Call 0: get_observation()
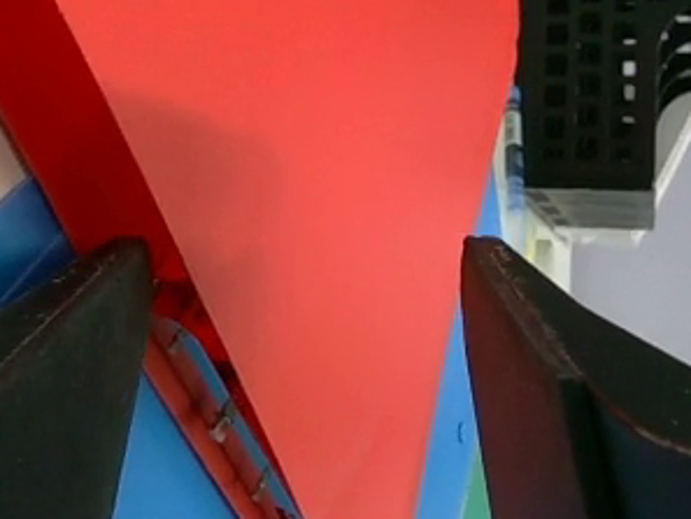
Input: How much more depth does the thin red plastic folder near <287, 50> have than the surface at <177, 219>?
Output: around 38 millimeters
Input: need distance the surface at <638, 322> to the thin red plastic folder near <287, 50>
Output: around 938 millimeters
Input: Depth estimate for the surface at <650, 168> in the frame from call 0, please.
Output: around 551 millimeters
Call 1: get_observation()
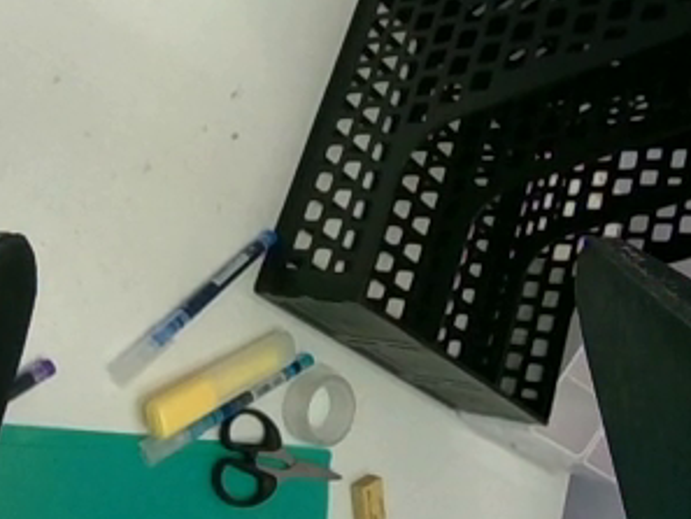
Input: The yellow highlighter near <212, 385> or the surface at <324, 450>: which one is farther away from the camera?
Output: the surface at <324, 450>
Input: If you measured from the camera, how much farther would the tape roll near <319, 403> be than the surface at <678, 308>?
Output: around 516 millimeters
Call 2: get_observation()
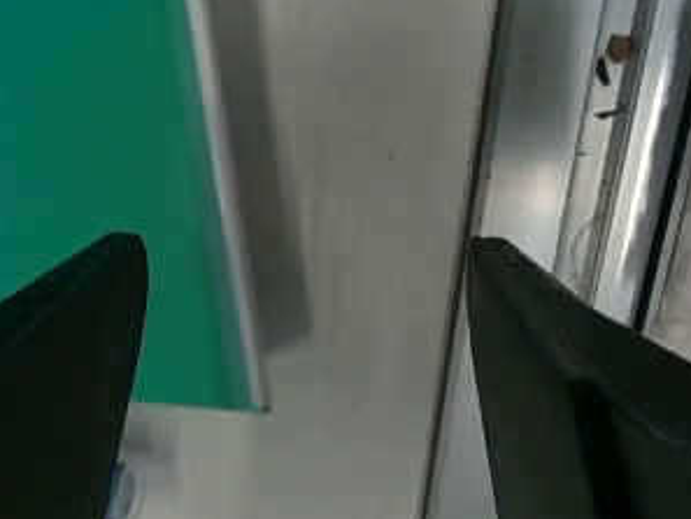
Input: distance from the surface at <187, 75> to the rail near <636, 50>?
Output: around 81 millimeters
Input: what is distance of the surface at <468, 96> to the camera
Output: around 168 millimeters
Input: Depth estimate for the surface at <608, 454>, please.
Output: around 74 millimeters
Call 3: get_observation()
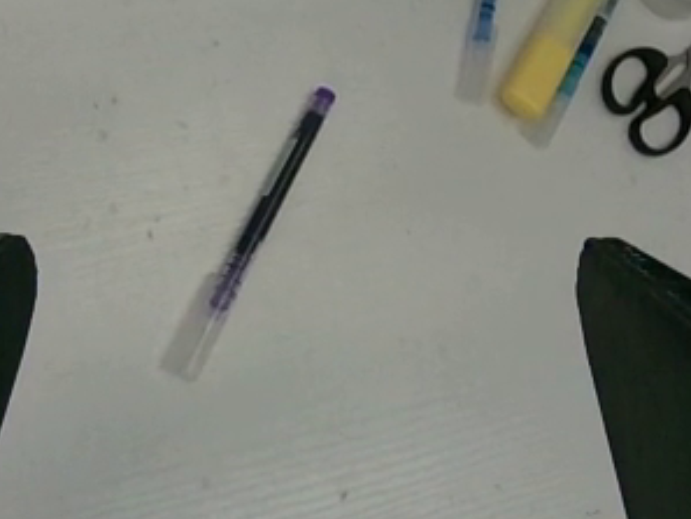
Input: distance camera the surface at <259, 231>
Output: around 390 millimeters
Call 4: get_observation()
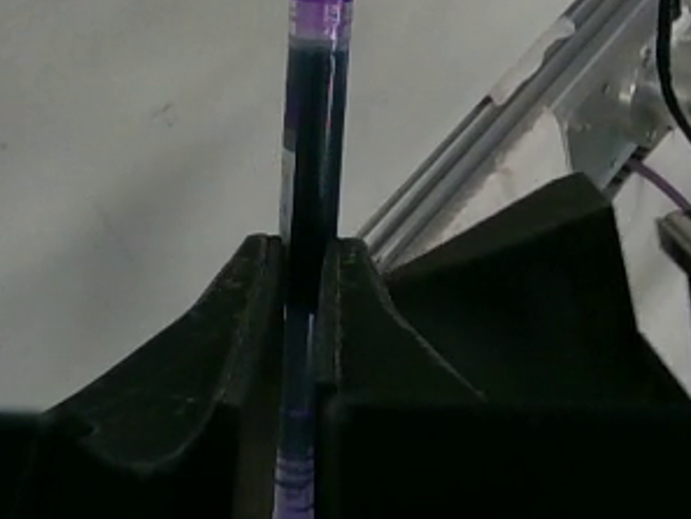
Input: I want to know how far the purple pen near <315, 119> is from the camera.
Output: around 138 millimeters
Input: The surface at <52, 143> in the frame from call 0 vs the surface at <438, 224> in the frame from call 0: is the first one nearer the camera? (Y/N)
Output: Y
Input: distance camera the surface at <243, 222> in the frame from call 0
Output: around 166 millimeters
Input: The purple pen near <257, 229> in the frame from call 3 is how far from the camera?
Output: around 389 millimeters
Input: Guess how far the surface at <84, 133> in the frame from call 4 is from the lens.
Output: around 269 millimeters
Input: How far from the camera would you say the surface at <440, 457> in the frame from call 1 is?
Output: around 750 millimeters
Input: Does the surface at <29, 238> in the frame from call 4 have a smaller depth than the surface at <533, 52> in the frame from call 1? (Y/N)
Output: Y
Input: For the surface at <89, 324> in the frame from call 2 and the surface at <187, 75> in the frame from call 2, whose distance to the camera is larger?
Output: the surface at <187, 75> in the frame from call 2
